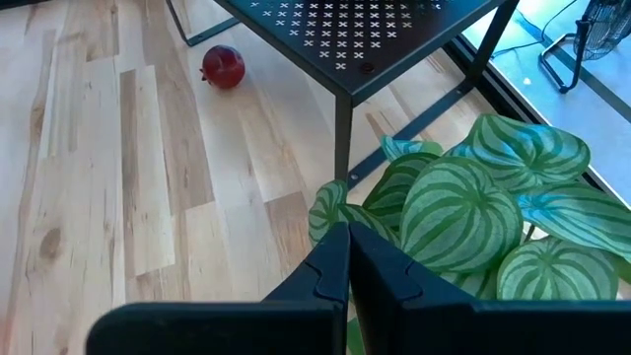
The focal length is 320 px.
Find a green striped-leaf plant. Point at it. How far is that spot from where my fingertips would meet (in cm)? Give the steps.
Where the fingertips would meet: at (353, 232), depth: about 10.9 cm
Green striped-leaf plant: at (473, 213), depth: about 15.5 cm
Ahead = object depth - fingertip depth = 15.5 - 10.9 = 4.6 cm
Right of the fingertips: about 6.3 cm
Down from the fingertips: about -0.1 cm
Straight-line distance = sqrt(ahead^2 + right^2 + down^2) = sqrt(4.6^2 + 6.3^2 + (-0.1)^2) = 7.8 cm
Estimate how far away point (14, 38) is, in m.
0.460
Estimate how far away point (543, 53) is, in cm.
163.9
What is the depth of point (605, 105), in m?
1.461
